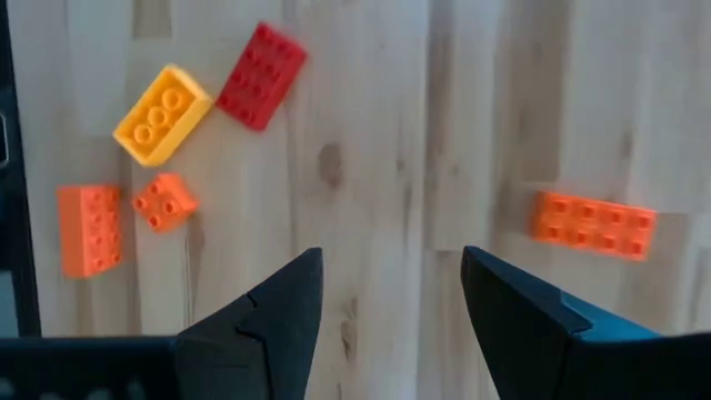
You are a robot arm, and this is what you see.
Should the end effector go left or right so it's aligned with the orange block at (591, 226)? -> Right.
How far does the arm still need to advance before the fingertips are even with the orange block at (591, 226)? Roughly is fine. -> Approximately 0.10 m.
